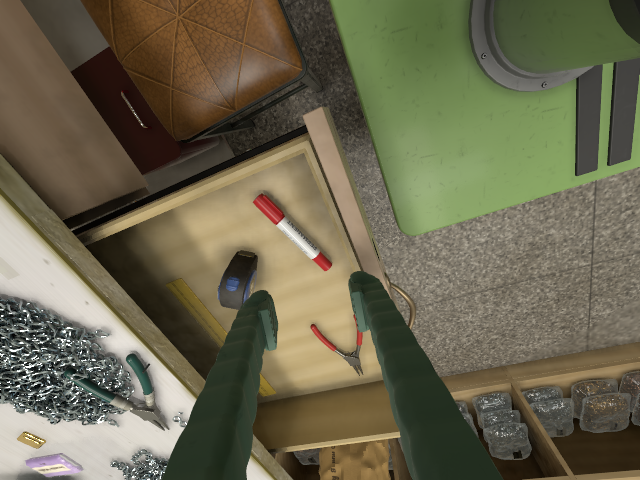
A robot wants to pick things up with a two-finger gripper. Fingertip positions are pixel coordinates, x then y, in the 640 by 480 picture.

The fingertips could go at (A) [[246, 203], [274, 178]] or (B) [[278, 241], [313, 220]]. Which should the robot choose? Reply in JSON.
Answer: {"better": "B", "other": "slips"}

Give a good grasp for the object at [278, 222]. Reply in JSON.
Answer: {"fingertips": [[285, 239], [306, 223]]}

